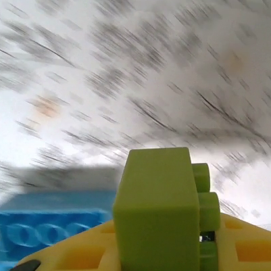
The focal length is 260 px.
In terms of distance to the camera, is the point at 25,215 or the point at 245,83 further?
the point at 25,215

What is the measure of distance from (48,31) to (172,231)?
115 millimetres

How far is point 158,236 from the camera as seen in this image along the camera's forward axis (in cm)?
6.4

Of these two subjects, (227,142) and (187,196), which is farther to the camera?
(227,142)

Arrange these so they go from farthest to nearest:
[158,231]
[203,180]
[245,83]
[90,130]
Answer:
[90,130] → [245,83] → [203,180] → [158,231]

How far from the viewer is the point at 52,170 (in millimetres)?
156

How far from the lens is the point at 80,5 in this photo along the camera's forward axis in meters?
0.13

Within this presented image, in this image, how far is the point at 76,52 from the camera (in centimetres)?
13.4

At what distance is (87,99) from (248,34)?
0.08 meters

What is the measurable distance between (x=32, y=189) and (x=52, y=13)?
0.322 ft

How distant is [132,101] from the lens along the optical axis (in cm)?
13.3

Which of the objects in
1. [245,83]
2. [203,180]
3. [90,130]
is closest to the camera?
[203,180]

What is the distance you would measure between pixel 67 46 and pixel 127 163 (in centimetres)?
8.0

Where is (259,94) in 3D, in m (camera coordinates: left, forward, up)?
(-0.058, 0.117, 0.019)

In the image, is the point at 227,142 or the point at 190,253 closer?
the point at 190,253

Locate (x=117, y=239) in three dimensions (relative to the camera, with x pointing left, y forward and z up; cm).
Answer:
(0.4, 6.5, -2.5)

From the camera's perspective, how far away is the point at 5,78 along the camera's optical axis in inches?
5.79

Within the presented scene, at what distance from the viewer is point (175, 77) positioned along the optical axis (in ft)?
0.41

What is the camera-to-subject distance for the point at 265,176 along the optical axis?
126mm

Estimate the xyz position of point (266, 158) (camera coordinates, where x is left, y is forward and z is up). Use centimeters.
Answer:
(-6.4, 12.4, -1.1)

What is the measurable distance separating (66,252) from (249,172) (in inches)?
3.75

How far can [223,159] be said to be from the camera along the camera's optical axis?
0.13 metres

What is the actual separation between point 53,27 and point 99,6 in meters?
0.03
